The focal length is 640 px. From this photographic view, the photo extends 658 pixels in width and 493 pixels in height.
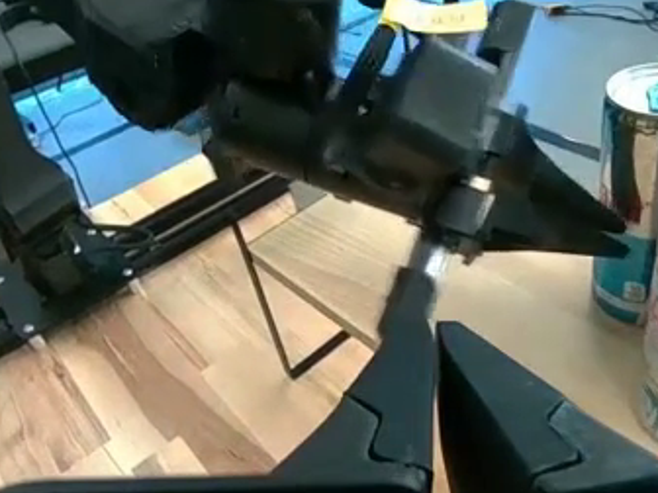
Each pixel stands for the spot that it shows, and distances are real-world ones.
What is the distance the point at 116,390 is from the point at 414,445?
0.575 meters

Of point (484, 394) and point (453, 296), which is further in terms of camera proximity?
point (453, 296)

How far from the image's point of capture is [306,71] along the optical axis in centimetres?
28.9

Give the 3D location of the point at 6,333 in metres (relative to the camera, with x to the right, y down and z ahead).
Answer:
(-0.317, 0.086, 0.658)

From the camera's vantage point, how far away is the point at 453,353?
8.8 centimetres

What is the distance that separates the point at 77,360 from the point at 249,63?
0.443 meters

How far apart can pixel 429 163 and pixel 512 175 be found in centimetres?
5.2

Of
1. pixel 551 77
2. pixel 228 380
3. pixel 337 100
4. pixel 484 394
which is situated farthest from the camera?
pixel 551 77

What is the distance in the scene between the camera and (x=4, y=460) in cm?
55.5

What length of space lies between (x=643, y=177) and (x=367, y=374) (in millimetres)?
253

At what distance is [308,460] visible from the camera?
6.1cm

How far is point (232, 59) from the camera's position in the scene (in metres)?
0.291

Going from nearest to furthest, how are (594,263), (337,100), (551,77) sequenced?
(337,100) → (594,263) → (551,77)

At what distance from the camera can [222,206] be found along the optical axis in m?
0.769

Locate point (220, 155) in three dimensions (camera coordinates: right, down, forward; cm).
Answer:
(-5.4, -4.6, 32.5)

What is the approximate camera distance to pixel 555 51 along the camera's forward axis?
2.795 meters

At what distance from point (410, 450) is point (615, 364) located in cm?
30.4

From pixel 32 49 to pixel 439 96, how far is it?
886 mm

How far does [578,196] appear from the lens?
293 mm

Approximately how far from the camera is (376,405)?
0.238 ft

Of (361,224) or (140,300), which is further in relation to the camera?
(140,300)

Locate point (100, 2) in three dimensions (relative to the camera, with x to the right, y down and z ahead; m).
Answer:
(-0.116, -0.124, 0.331)

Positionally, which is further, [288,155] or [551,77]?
[551,77]
